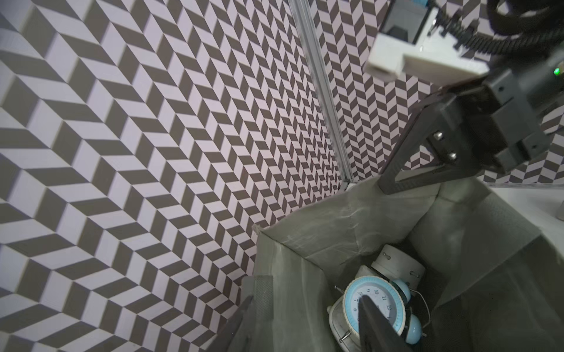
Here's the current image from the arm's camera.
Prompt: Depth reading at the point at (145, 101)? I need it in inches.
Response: 10.3 inches.

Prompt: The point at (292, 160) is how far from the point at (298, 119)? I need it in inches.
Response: 4.3 inches.

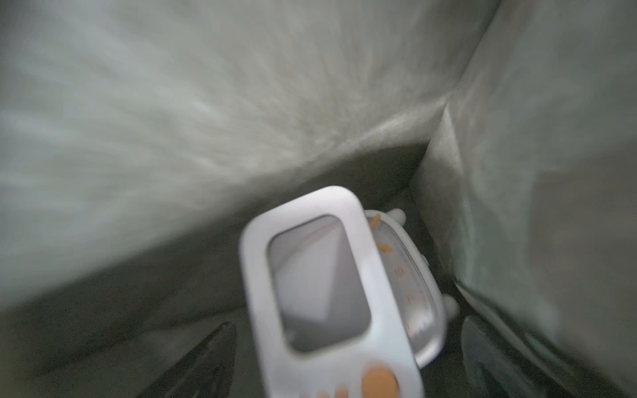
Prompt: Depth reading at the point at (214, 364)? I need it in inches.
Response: 3.1 inches.

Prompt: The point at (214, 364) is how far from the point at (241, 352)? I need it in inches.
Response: 5.2 inches.

